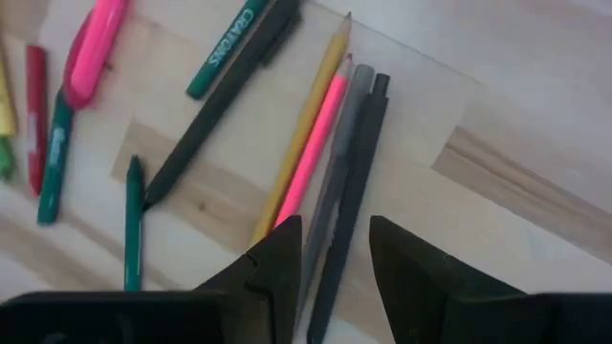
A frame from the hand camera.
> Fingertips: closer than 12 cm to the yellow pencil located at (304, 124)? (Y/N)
Y
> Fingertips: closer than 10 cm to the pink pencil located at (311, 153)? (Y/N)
Y
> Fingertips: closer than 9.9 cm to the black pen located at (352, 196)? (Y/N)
Y
